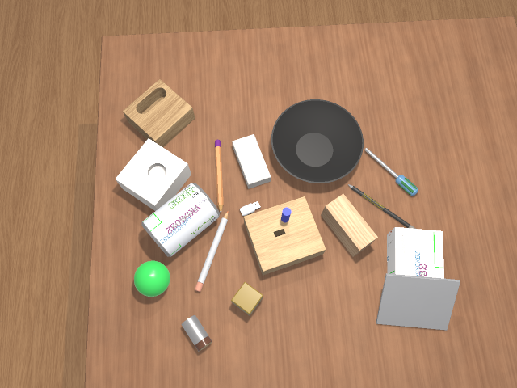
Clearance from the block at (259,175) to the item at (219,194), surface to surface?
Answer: 2.1 cm
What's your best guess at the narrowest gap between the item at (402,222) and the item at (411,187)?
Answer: 4.4 cm
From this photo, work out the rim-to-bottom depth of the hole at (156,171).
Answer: 1.2 cm
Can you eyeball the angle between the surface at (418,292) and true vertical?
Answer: 49 degrees
